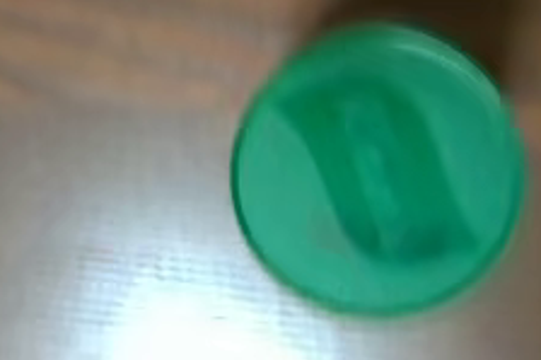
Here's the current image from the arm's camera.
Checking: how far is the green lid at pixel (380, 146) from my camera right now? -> Its depth is about 17.1 centimeters.
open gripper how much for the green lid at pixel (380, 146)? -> My estimate is 6.4 centimeters.
